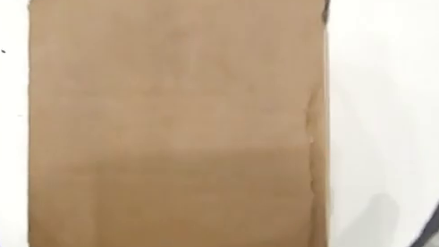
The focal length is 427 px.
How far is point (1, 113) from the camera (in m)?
0.21
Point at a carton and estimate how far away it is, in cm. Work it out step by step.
Pixel: (176, 139)
Edges: (29, 144), (328, 141)
Size in the image = sqrt((328 - 29)**2 + (144 - 141)**2) = 299 px
Real size ~ 8.0 cm
Distance = focal length * real size / size in the image = 427 * 8.0 / 299 = 11.4 cm
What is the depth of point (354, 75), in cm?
18.2
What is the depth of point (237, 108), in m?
0.10
